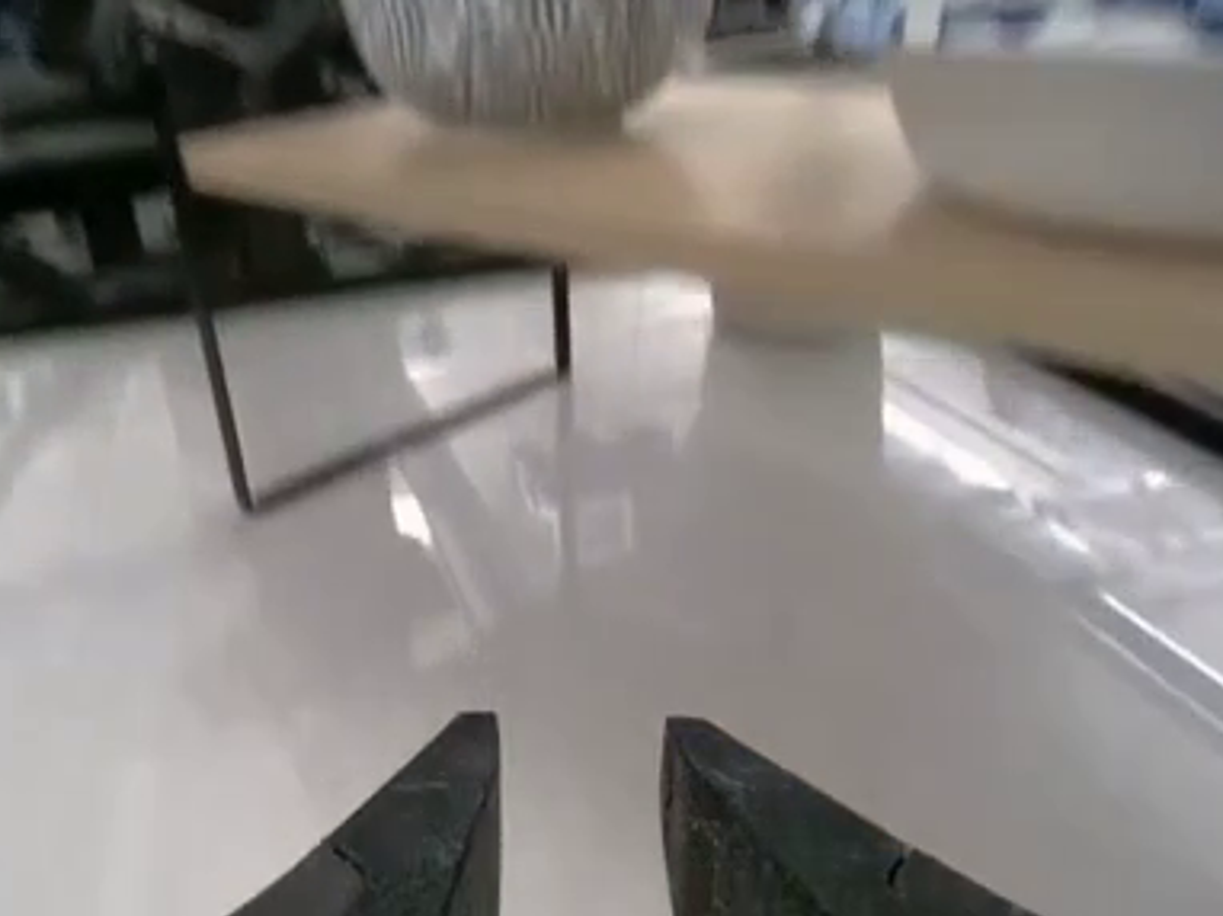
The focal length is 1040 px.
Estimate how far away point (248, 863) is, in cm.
28.2
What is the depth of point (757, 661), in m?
0.343
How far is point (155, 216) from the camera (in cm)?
96.3
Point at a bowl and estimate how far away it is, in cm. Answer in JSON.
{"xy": [549, 65], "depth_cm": 31.2}
